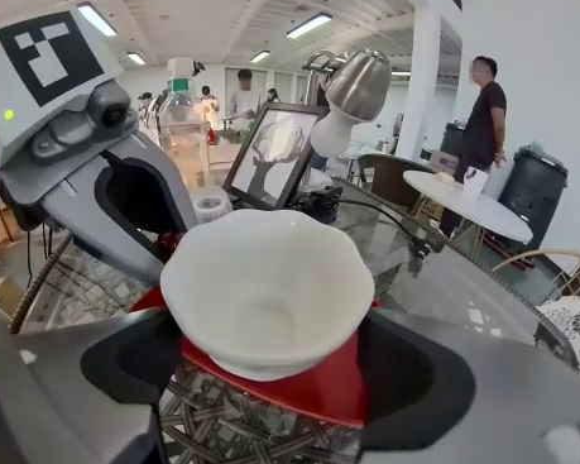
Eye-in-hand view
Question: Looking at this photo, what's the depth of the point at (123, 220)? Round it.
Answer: It's 9cm away.

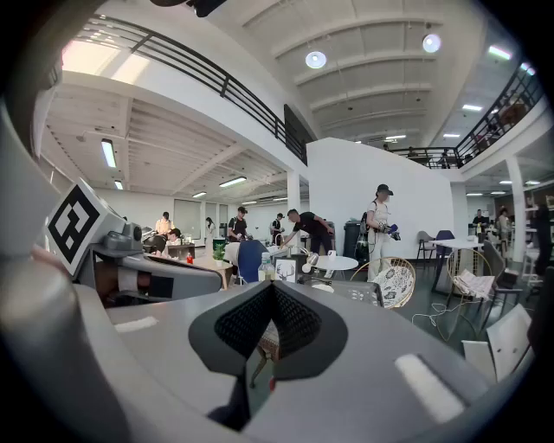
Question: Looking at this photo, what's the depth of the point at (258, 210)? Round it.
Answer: It's 628cm away.

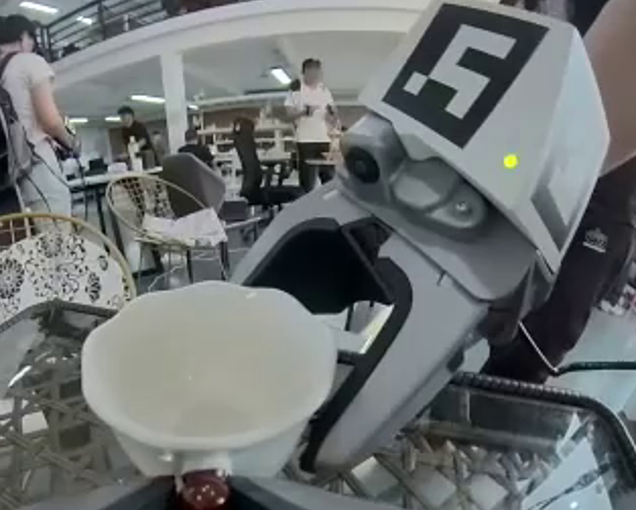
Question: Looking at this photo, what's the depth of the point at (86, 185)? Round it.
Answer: It's 134cm away.

